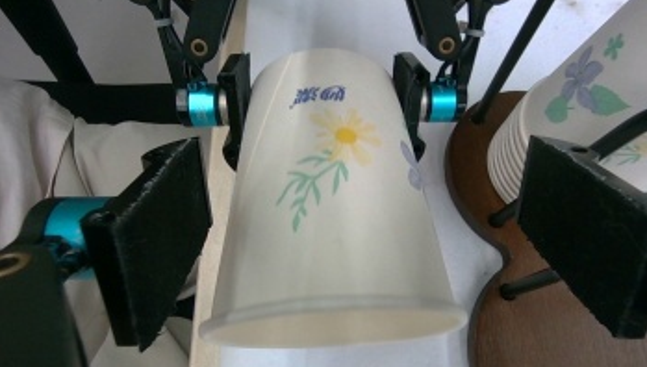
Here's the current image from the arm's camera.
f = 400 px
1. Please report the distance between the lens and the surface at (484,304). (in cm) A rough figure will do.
20
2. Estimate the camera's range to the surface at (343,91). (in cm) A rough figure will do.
11
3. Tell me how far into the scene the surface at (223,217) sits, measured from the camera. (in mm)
231
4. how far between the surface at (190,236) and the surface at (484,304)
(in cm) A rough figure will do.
16
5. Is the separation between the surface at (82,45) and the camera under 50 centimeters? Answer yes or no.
No.
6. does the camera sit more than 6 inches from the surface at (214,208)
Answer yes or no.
Yes.
